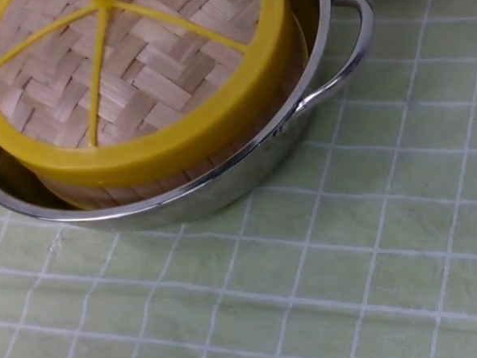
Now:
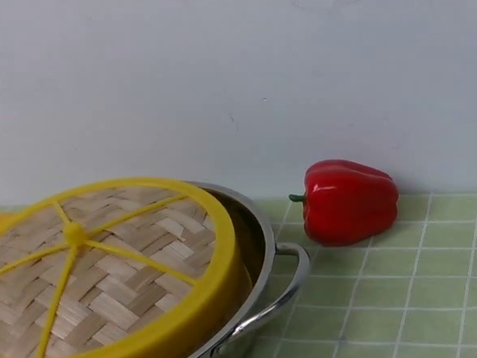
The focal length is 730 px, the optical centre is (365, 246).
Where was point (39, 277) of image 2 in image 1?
[71, 49]
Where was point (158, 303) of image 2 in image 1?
[209, 77]
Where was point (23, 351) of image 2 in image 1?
[72, 138]
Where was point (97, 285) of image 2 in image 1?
[137, 58]
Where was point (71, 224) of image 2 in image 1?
out of view
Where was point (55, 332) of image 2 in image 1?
[102, 115]
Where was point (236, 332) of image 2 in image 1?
[299, 108]
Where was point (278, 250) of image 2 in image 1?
[334, 0]
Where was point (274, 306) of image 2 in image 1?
[338, 78]
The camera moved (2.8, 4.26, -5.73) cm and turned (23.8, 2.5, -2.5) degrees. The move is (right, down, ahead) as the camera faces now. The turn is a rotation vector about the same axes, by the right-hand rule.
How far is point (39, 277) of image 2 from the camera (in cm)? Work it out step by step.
Match in image 1: (71, 49)
Lens distortion: small
Without the rotation = (71, 49) rotated by (-23.8, -2.5, 2.5) degrees = (44, 344)
Parallax in y = 344 - 277 = 67 px
Pixels from centre = 344 - 246 = 98 px
Depth = (focal length × move down - pixels from centre × move ahead) / parallax = (730 × 4.26 - 98 × (-5.73)) / 67 = (3109.8 - (-561.54)) / 67 = 3671.34 / 67 = 54.8 cm
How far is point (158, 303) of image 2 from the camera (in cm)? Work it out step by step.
Match in image 1: (209, 77)
Lens distortion: small
Without the rotation = (209, 77) rotated by (-23.8, -2.5, 2.5) degrees = (178, 377)
Parallax in y = 377 - 303 = 74 px
Pixels from centre = 377 - 246 = 131 px
Depth = (focal length × move down - pixels from centre × move ahead) / parallax = (730 × 4.26 - 131 × (-5.73)) / 74 = (3109.8 - (-750.63)) / 74 = 3860.43 / 74 = 52.2 cm
